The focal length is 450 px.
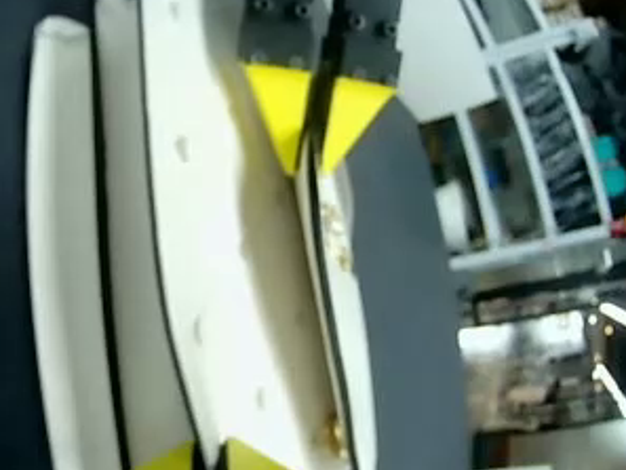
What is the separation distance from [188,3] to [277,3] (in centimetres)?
3.5

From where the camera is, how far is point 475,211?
8.521ft

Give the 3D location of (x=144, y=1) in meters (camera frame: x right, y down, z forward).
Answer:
(-0.048, -0.074, 0.118)

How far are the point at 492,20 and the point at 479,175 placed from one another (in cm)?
122.6

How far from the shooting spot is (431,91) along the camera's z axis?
62.8 centimetres

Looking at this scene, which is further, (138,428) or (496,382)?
(496,382)

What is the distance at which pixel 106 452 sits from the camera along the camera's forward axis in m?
0.12

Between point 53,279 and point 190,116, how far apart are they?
0.07 metres

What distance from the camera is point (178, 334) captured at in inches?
3.93

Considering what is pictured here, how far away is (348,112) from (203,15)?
64mm

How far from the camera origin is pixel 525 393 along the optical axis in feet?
12.07

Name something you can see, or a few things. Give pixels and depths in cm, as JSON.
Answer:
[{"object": "bag", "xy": [186, 235], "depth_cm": 11.1}]

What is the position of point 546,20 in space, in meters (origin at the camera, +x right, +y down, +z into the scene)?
(1.635, -1.415, 2.444)

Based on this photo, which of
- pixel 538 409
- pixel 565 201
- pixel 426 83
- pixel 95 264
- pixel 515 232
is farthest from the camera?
pixel 538 409

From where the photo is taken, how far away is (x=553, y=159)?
7.505ft

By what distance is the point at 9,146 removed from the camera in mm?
117

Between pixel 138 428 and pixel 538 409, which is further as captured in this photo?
pixel 538 409

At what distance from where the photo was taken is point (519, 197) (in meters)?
2.77
